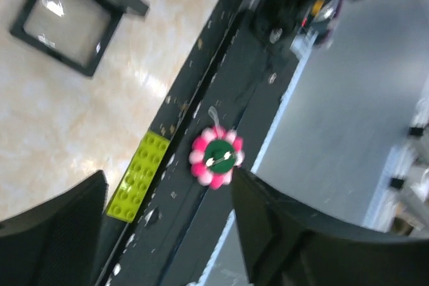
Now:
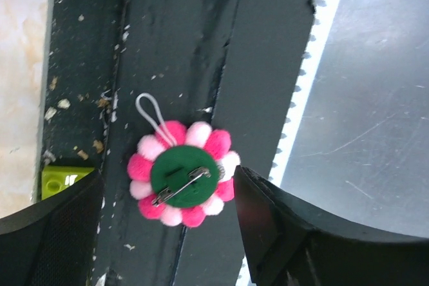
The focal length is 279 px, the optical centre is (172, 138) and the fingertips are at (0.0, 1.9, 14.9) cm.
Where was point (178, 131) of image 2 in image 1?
[222, 131]
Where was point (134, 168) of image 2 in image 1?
[198, 143]
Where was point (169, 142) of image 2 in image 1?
[218, 134]
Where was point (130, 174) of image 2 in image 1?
[194, 147]
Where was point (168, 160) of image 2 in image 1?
[215, 144]
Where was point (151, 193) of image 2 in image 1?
[202, 160]
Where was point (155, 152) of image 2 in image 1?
[210, 137]
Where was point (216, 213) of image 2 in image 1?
[228, 182]
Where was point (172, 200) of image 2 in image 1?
[212, 166]
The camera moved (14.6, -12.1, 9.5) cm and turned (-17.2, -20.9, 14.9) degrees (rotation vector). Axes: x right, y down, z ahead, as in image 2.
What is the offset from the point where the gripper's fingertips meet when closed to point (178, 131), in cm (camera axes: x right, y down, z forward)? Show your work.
Match in image 1: (222, 131)
Lens distortion: small
With the camera's turn undone = (222, 131) rotated by (17.2, 20.9, -14.9) degrees = (330, 5)
Disparity in x = 330 − 178 = 152 px
Pixels from centre = 330 − 172 = 158 px
Depth = (focal length × move right − pixels from centre × move ahead) ÷ disparity = (279 × 14.6 − 158 × 9.5) ÷ 152 = (4073.4 − 1501) ÷ 152 = 2572.4 ÷ 152 = 16.9 cm
Right of the camera = (x − centre x) × depth ÷ focal length = (178 − 172) × 16.9 ÷ 279 = 0.4 cm
Down from the camera = (y − centre y) × depth ÷ focal length = (131 − 138) × 16.9 ÷ 279 = -0.4 cm
Offset = (right, down, depth) − fingertips = (0.4, -0.4, 16.9) − (0.0, 1.9, 14.9) = (0.4, -2.3, 2.0) cm
Would the fingertips close on that exact spot? no
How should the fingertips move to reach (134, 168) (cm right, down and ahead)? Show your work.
Match in image 1: (198, 143)
Lens distortion: small
With the camera's turn undone = (198, 143) rotated by (17.2, 20.9, -14.9) degrees = (301, 30)
Disparity in x = 301 − 134 = 167 px
Pixels from centre = 301 − 172 = 129 px
Depth = (focal length × move right − pixels from centre × move ahead) ÷ disparity = (279 × 14.6 − 129 × 9.5) ÷ 167 = (4073.4 − 1225.5) ÷ 167 = 2847.9 ÷ 167 = 17.1 cm
Right of the camera = (x − centre x) × depth ÷ focal length = (134 − 172) × 17.1 ÷ 279 = -2.3 cm
Down from the camera = (y − centre y) × depth ÷ focal length = (168 − 138) × 17.1 ÷ 279 = 1.8 cm
Offset = (right, down, depth) − fingertips = (-2.3, 1.8, 17.1) − (0.0, 1.9, 14.9) = (-2.3, -0.1, 2.2) cm
Would the fingertips close on that exact spot? maybe
